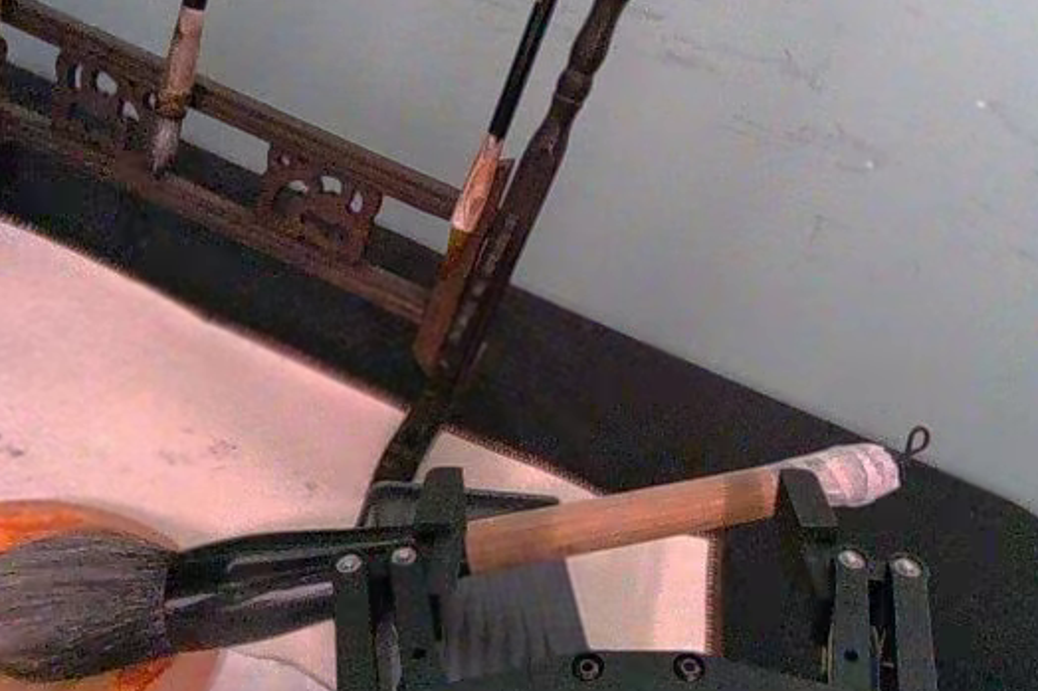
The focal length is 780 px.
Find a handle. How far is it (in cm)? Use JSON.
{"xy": [621, 519], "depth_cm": 20.1}
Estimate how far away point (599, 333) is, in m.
0.468
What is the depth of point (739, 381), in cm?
49.1
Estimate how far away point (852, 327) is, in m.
0.468
